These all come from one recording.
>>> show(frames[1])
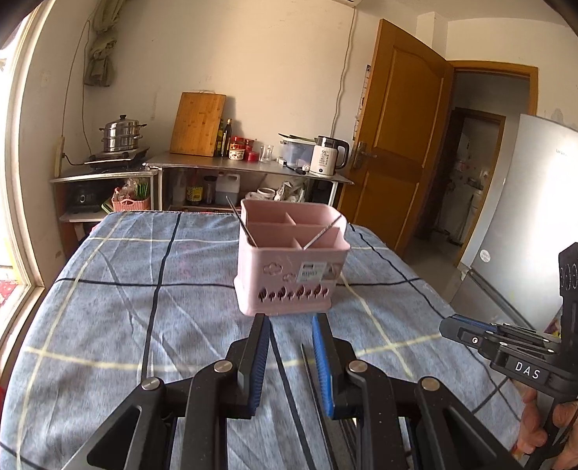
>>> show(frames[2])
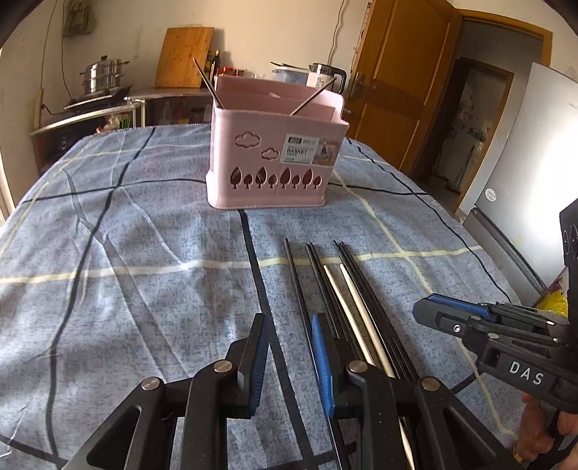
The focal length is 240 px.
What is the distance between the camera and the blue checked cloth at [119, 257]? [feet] approximately 0.6 ft
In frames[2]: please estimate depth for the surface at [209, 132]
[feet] approximately 1.5 ft
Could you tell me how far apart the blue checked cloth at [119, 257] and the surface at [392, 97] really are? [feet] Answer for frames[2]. approximately 5.6 ft
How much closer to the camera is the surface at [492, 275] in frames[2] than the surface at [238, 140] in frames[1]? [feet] 4.1 ft
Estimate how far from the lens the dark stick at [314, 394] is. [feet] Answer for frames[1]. approximately 0.7 ft
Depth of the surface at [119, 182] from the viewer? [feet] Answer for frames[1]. approximately 3.8 ft
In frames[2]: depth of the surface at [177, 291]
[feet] approximately 0.5 ft
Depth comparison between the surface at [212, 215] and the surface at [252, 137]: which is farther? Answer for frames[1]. the surface at [252, 137]
